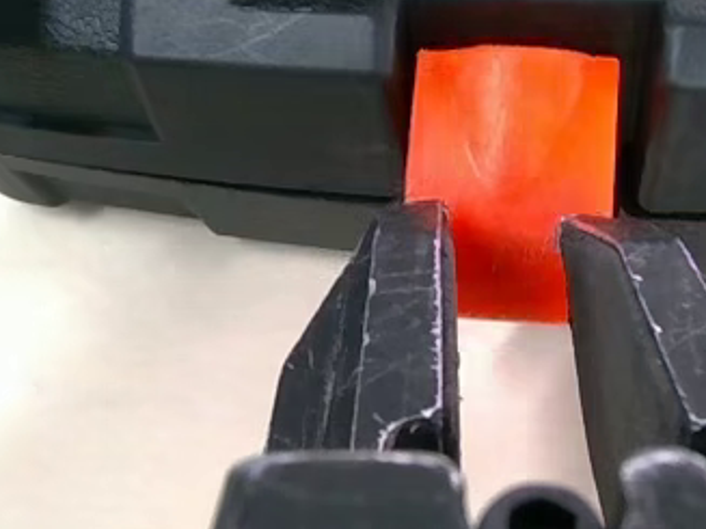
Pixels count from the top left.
Operator: How far does the camera sit from the latch at pixel (x=517, y=128) in millimetres? Digits only.
Robot: 117
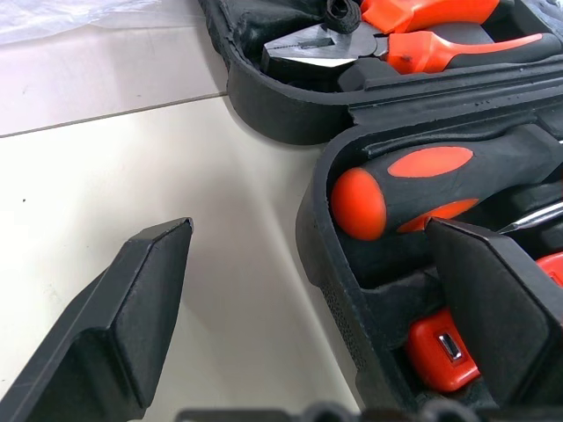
Operator: How far does the camera sit from the screwdriver handle at pixel (x=413, y=189) in millimetres? Digits only.
Robot: 107
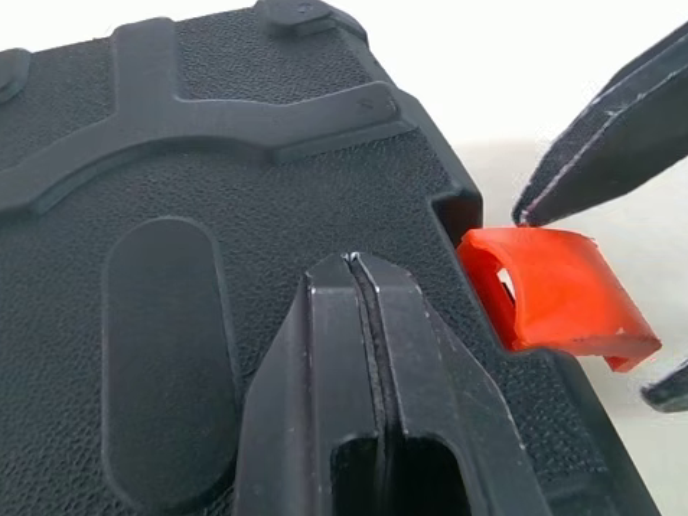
Operator: How far does the camera sit from the lid at pixel (x=130, y=183) in millimetres? Digits only.
Robot: 130
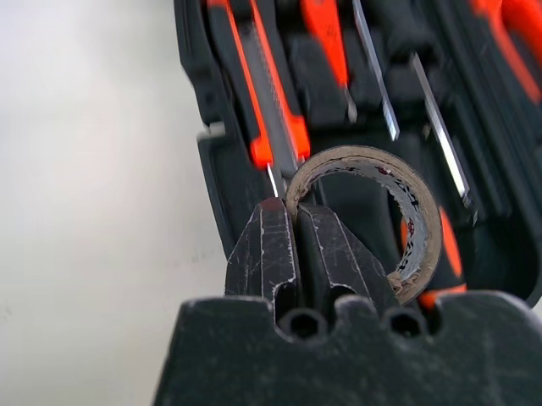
Operator: How far does the camera sit from the surface at (x=245, y=56) in millimetres? Digits only.
Robot: 172
